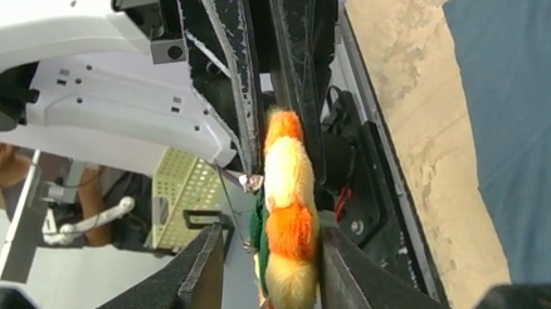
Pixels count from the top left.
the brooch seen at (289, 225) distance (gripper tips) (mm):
17
